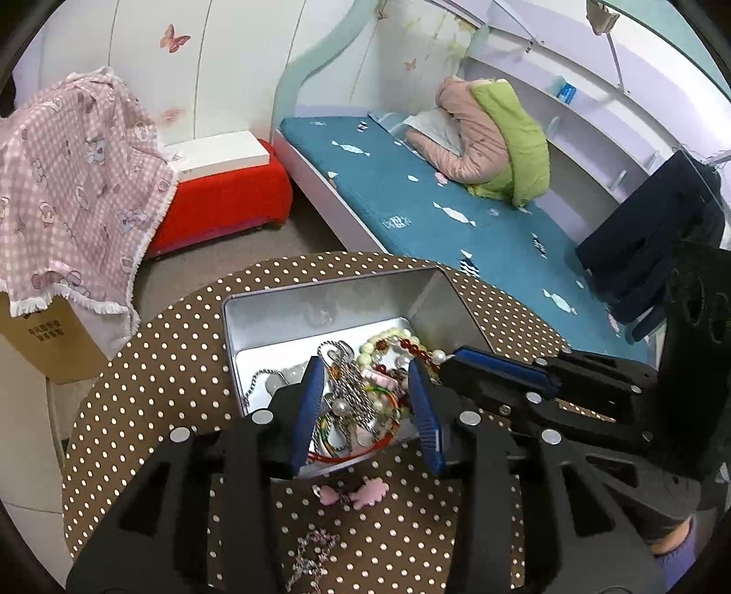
Query: Depth to the spot at pixel column 354, row 138, please. Report lengths in cm.
Result: Approx. 113.4 cm
Query: what's the real distance the spot at pixel column 405, row 114 to the spot at pixel column 435, row 238
Report lengths in cm.
Result: Approx. 113.6 cm
Query: How far do you reckon the spot at pixel column 242, row 137 is from the spot at pixel column 288, row 166? Report lengths in cm.
Result: Approx. 26.2 cm
Query: the depth at the spot at pixel column 568, row 186? Report lengths in cm.
Result: Approx. 115.8 cm
Query: Which lies at the greater depth: the spot at pixel column 288, row 166 or the spot at pixel column 435, row 238?
Result: The spot at pixel column 288, row 166
